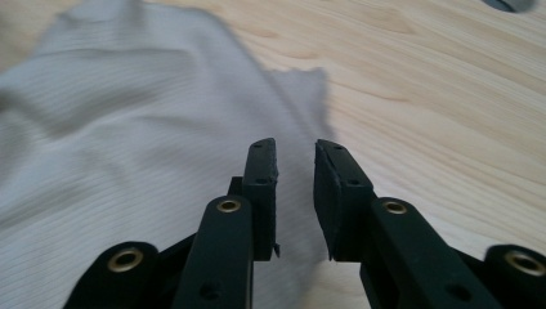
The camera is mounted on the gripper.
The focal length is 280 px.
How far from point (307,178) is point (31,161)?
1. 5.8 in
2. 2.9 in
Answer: 1
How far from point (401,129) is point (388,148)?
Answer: 0.6 in
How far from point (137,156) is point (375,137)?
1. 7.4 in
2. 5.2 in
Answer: 2
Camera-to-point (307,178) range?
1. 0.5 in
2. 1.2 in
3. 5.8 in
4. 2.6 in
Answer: 3
